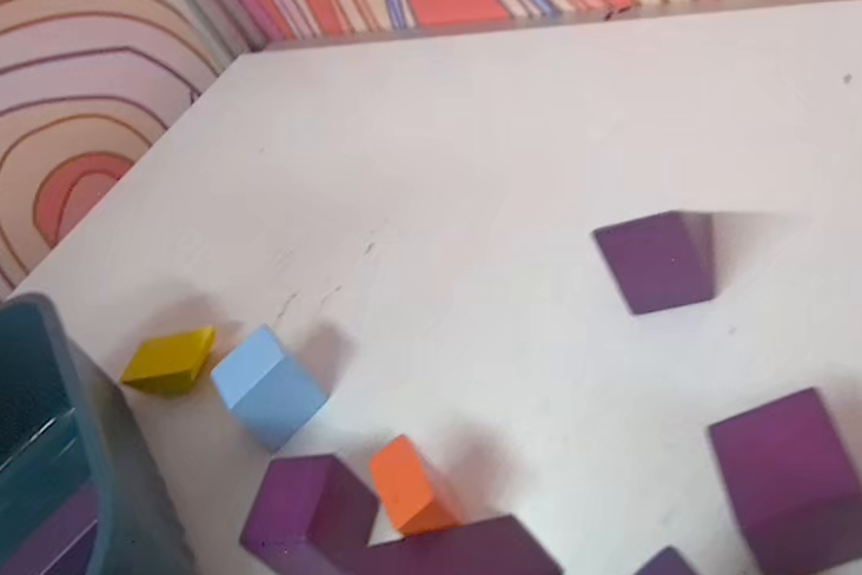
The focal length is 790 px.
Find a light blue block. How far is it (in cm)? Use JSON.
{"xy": [270, 391], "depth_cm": 32.2}
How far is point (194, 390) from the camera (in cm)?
39.1
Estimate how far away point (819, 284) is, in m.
0.26
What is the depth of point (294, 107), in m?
0.56
